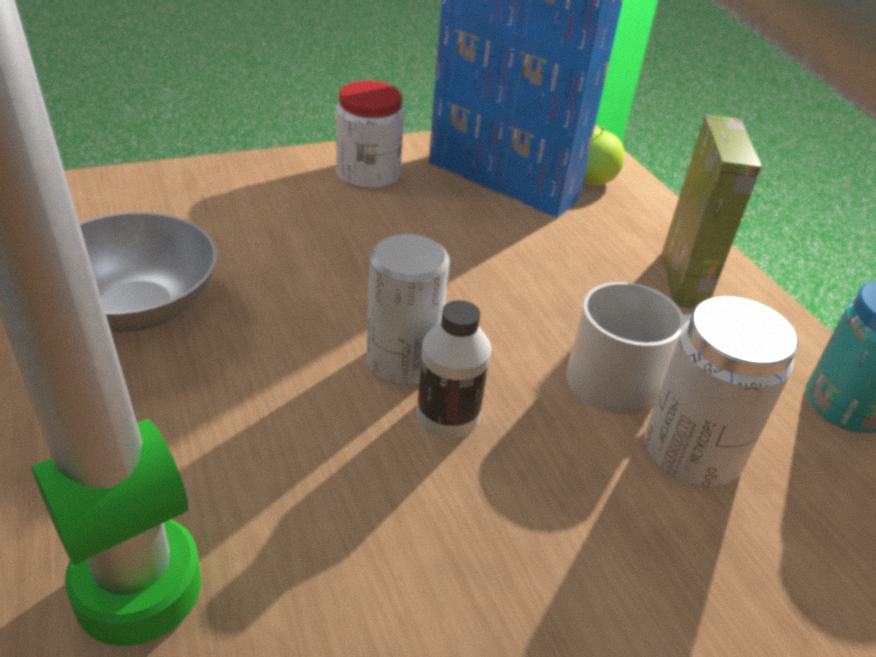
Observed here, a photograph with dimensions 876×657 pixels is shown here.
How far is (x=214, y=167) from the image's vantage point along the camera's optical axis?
3.240 ft

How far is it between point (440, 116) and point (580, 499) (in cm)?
53.8

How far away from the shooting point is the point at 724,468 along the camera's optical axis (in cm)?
64.1

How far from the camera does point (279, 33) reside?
353.3cm

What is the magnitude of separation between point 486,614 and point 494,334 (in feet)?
0.99

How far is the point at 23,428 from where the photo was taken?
649 millimetres

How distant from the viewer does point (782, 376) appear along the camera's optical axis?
591 millimetres

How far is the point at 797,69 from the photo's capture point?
3718 mm

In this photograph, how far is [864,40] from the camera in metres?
0.15

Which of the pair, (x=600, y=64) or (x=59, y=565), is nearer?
(x=59, y=565)

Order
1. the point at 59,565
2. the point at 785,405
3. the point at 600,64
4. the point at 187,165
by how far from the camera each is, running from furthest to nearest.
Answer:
1. the point at 187,165
2. the point at 600,64
3. the point at 785,405
4. the point at 59,565

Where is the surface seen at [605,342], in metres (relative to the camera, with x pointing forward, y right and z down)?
(0.678, 0.140, 0.012)

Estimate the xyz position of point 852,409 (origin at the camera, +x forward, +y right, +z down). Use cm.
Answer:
(70.5, 36.1, 7.0)

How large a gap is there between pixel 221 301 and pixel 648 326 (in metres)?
0.41

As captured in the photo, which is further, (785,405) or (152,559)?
(785,405)

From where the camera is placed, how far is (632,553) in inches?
23.85

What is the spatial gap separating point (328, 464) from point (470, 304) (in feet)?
0.56

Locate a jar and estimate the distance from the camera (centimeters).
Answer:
(719, 390), 59.2 centimeters

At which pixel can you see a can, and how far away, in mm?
[403, 304], 660 mm
